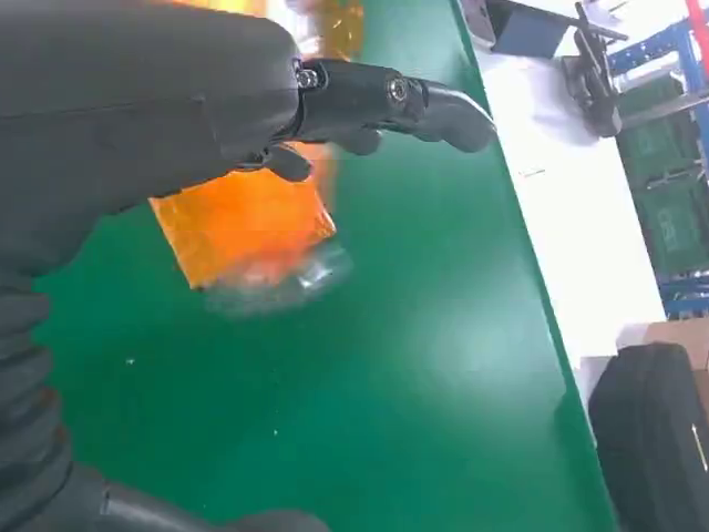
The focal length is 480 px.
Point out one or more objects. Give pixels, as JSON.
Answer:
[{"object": "bottle", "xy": [319, 273]}]

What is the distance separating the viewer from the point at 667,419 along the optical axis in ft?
1.901

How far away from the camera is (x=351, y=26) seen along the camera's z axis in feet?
1.411

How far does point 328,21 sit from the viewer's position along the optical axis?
0.411m

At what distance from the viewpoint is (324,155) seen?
0.378 metres
